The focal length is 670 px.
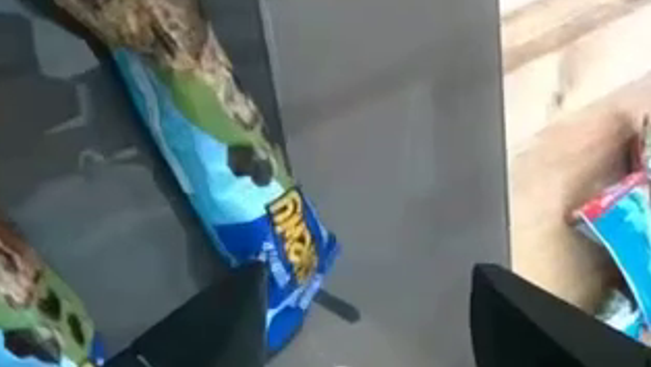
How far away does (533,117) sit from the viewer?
289 millimetres

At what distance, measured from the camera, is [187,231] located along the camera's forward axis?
198 millimetres

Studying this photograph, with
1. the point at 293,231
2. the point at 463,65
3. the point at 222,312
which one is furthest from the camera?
the point at 463,65

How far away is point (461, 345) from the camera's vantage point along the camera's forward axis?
11.72 inches

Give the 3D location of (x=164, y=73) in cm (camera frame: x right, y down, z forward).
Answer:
(-3.8, -2.6, 15.6)

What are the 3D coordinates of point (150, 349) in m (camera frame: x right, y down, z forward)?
(-0.019, 0.018, 0.074)

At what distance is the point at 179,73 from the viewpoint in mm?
156

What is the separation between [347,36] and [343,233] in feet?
0.225

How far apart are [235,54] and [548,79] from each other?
15.3cm

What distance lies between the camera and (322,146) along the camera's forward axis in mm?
223

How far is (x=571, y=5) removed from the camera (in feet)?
0.937

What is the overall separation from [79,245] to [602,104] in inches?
9.71

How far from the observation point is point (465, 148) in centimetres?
26.8

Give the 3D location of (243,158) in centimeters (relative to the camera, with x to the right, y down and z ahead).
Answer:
(-2.1, -0.6, 16.9)

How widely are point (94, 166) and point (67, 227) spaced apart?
0.057 feet

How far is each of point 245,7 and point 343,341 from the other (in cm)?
12.9

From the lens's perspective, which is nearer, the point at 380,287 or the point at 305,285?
the point at 305,285

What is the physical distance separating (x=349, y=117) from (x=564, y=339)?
6.13 inches

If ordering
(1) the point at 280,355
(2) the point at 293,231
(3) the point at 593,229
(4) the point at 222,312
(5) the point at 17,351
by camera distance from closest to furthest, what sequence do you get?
(4) the point at 222,312, (5) the point at 17,351, (2) the point at 293,231, (1) the point at 280,355, (3) the point at 593,229

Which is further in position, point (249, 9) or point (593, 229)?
point (593, 229)

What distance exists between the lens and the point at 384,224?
25.1 cm

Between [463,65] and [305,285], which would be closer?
[305,285]

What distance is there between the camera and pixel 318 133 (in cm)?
22.2
